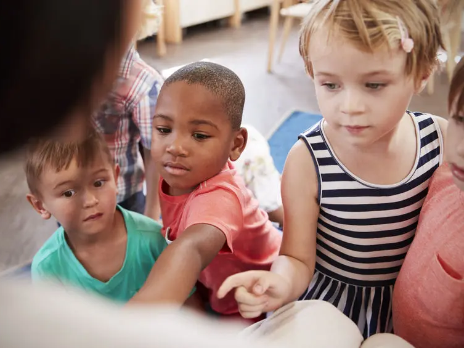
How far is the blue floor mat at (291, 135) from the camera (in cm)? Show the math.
Edge pixels: (318, 114), (277, 170)
Actual size ≈ 26.2 cm
Apparent size = √((318 − 277)² + (170 − 114)²) = 69 px
Focal length ≈ 470 px
Depth = focal length × actual size ÷ apparent size = 470 × 26.2 ÷ 69 = 178.5 cm
